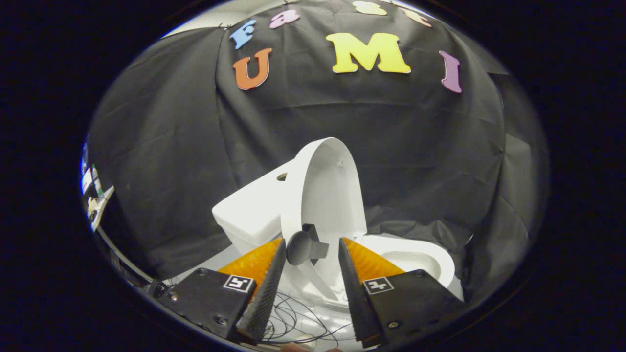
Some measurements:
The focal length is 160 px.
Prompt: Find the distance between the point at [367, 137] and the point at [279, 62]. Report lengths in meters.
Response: About 0.724 m apart.

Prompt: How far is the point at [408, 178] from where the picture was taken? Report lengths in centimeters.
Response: 82.6 cm, roughly.

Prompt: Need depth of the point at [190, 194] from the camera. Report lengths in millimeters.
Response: Roughly 746 mm.

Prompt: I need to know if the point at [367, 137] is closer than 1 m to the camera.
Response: Yes.

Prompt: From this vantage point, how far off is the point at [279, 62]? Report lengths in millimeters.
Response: Roughly 647 mm.

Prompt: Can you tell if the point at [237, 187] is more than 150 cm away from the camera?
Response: No.

